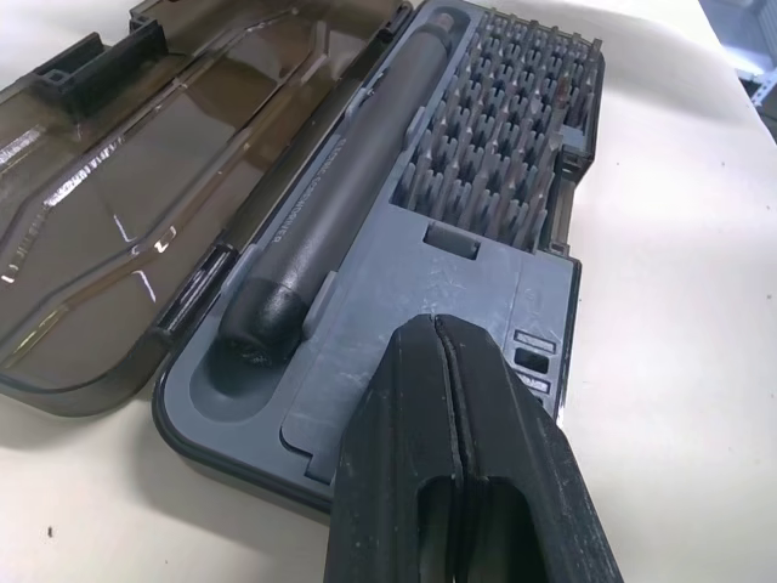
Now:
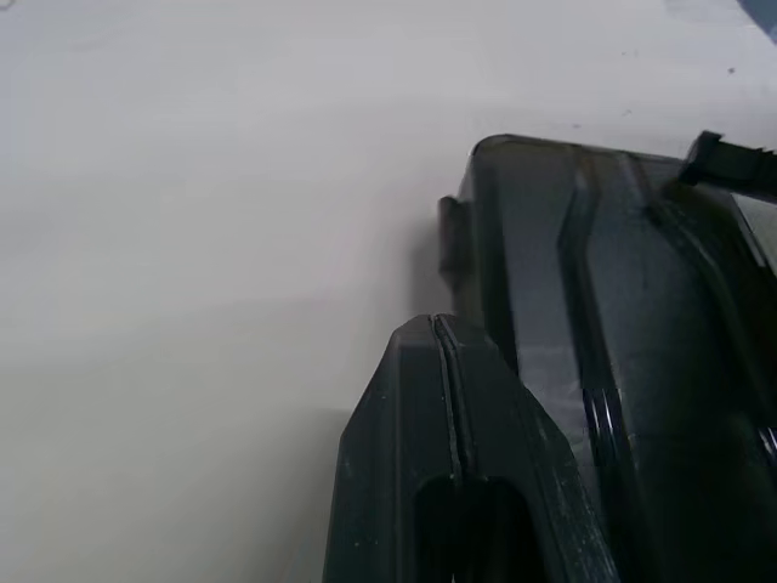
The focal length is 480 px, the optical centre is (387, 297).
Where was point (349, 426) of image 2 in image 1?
on the gripper
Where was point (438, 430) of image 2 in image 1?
on the gripper
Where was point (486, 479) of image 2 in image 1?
on the gripper
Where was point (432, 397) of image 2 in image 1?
on the gripper
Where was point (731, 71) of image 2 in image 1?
out of view
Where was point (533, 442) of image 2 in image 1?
on the gripper
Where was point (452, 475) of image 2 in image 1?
on the gripper
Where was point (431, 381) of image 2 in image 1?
on the gripper
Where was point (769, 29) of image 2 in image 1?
out of view
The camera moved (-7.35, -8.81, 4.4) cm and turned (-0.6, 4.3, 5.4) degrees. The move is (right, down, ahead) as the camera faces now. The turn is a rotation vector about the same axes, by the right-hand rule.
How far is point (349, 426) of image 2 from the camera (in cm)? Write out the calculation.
Match in image 1: it moves with the camera, so can't triangulate
Estimated depth ≈ 6.7 cm
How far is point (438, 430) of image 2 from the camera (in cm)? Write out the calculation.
Match in image 1: it moves with the camera, so can't triangulate
Estimated depth ≈ 6.1 cm
